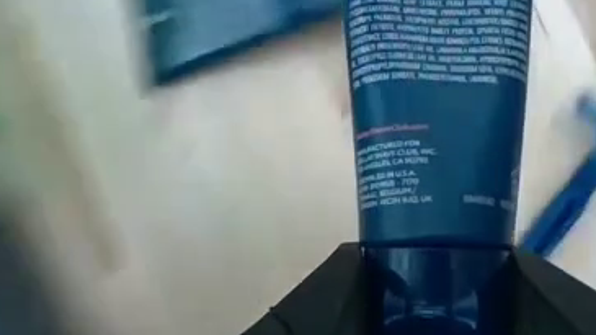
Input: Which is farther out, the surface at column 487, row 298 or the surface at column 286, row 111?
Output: The surface at column 286, row 111 is further away.
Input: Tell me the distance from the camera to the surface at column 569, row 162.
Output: Looks like 16.8 centimeters.
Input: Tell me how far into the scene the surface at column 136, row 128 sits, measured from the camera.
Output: Somewhere near 19.4 centimeters.
